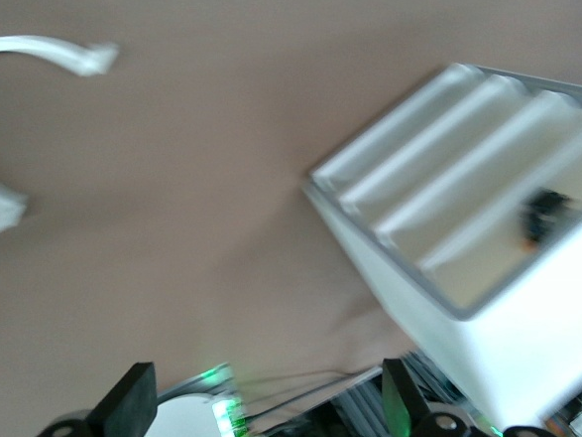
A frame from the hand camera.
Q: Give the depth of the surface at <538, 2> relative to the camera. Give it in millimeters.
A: 537
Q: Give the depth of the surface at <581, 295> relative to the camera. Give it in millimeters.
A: 355
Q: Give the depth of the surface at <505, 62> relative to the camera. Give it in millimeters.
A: 564
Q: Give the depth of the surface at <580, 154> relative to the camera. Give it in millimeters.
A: 365
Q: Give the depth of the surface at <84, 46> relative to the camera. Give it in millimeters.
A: 344
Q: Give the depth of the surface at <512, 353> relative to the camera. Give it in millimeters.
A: 353
